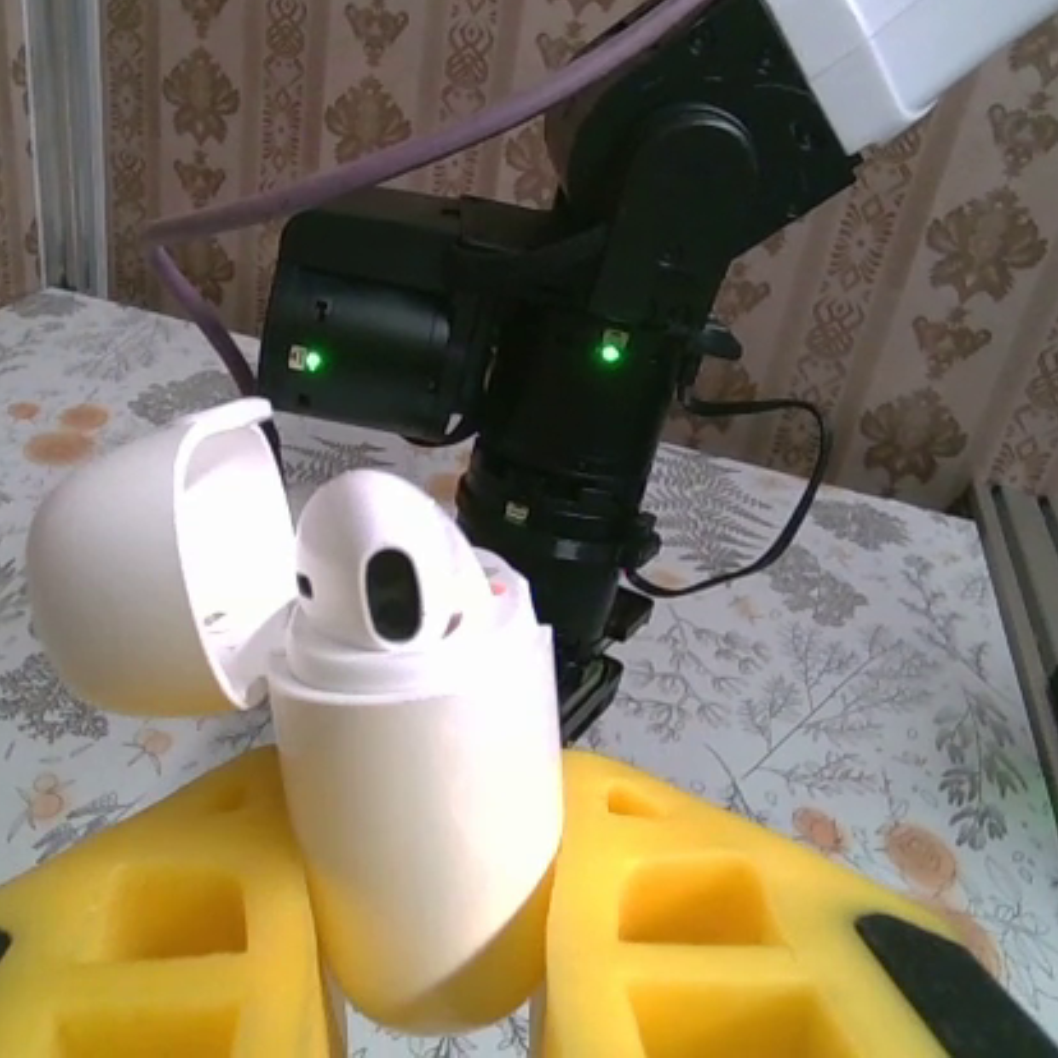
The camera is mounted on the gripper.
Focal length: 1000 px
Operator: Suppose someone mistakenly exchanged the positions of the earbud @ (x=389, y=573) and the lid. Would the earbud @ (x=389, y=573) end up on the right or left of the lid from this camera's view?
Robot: Left
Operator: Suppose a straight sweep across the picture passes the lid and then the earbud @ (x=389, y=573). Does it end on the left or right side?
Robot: Right
